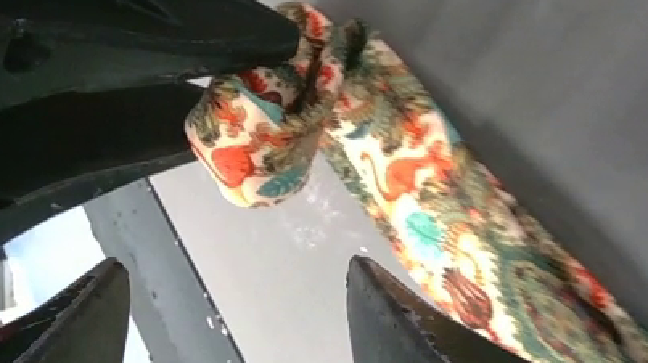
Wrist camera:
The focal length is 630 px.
remaining TCP advance to the coil at pixel (258, 135)?
Answer:
2.7 cm
How far left/right must the TCP travel to sit in line with the coil at pixel (258, 135)?
Answer:
0.5 cm right
